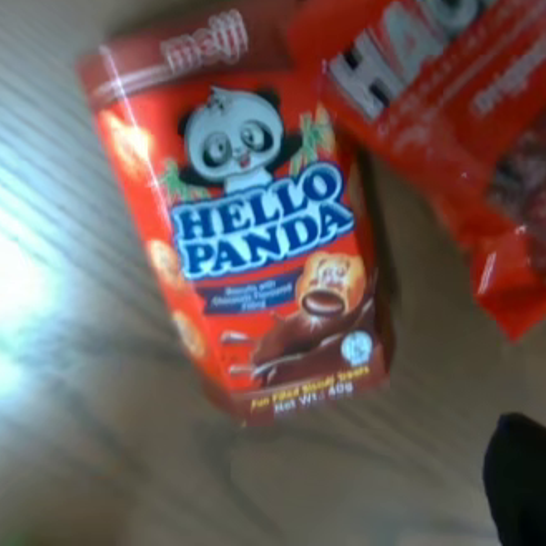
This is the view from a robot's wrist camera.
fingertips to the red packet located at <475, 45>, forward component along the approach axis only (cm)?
approx. 10.3cm
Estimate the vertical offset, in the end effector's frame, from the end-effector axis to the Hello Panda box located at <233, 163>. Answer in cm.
up 2.3cm
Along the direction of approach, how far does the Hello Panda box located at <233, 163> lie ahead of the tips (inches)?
approx. 3.4in
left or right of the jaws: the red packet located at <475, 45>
right
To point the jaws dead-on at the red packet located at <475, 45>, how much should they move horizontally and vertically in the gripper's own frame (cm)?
right 7.4cm and up 5.6cm
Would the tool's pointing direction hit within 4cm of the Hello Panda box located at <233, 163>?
yes
